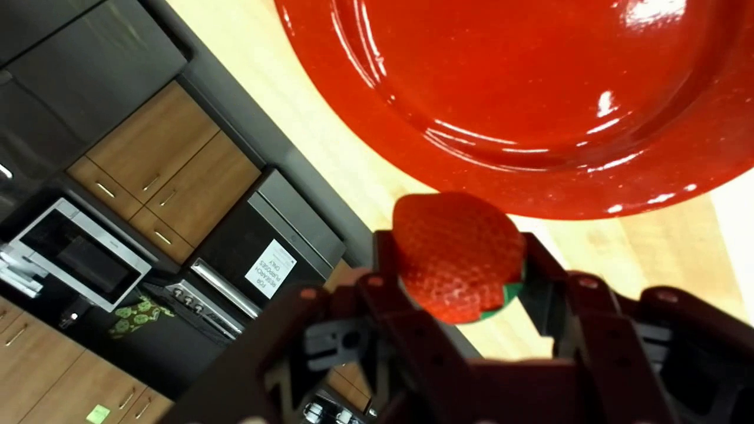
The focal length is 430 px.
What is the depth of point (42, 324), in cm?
209.7
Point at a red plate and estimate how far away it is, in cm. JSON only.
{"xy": [530, 88], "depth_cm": 24.2}
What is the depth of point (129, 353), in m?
2.442
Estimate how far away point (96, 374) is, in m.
2.241
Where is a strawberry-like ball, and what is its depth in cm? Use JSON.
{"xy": [456, 251], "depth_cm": 14.1}
